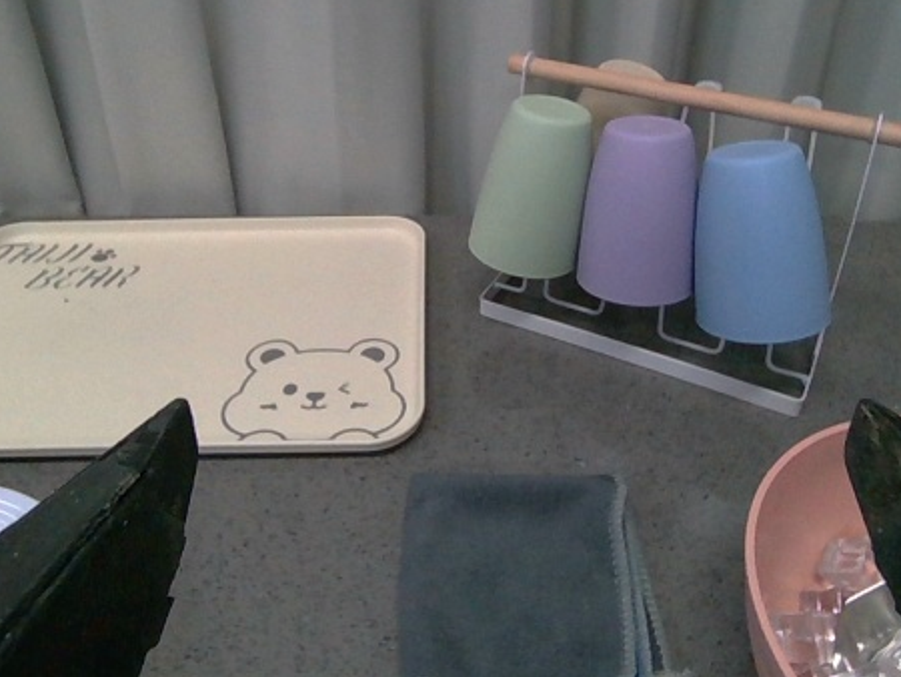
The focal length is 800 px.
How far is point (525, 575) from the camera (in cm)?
39.3
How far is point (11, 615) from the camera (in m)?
0.064
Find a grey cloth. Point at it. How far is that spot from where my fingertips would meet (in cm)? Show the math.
Where the fingertips would meet: pixel (502, 421), depth ≈ 10.0 cm
Grey cloth: pixel (525, 591), depth ≈ 38.6 cm
Forward = object depth − fingertip depth = 38.6 − 10.0 = 28.6 cm
Right of the fingertips ≈ 3.4 cm
Down from the fingertips ≈ 14.7 cm
Total distance = √(forward² + right² + down²) = √(28.6² + 3.4² + 14.7²) = 32.3 cm
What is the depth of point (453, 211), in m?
0.751
